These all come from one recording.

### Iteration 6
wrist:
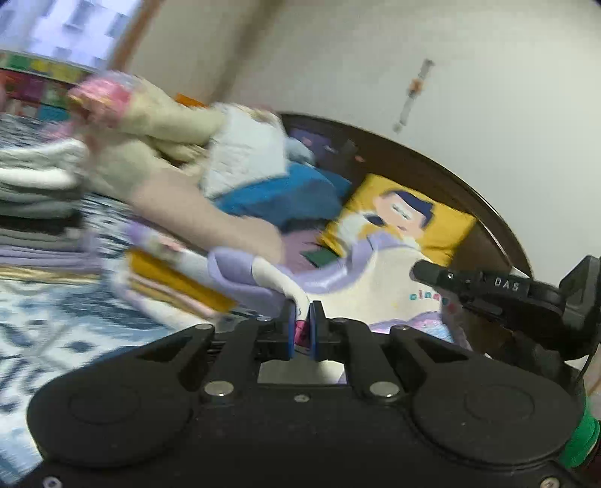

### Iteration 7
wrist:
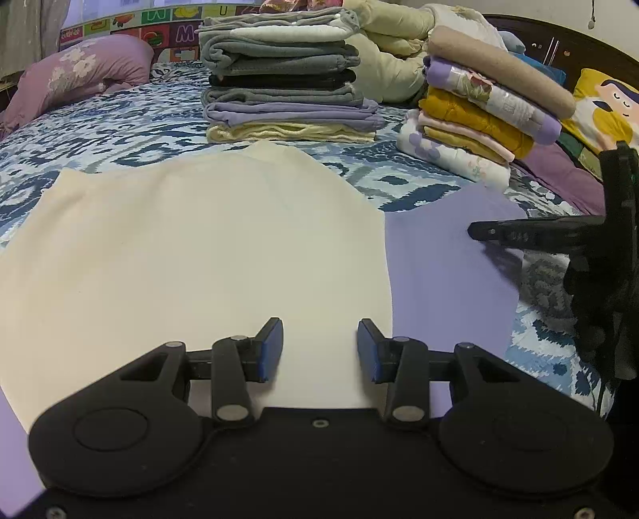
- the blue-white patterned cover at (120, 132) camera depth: 409 mm
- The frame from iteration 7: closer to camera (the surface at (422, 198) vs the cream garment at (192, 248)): the cream garment at (192, 248)
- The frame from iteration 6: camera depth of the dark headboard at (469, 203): 805 mm
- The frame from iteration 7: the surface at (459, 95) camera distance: 350 mm
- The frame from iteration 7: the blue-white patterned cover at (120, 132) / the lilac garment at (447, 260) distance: 544 mm
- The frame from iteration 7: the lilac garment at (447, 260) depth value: 233 mm
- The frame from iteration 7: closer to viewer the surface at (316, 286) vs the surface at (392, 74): the surface at (316, 286)
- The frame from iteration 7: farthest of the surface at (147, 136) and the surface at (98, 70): the surface at (98, 70)
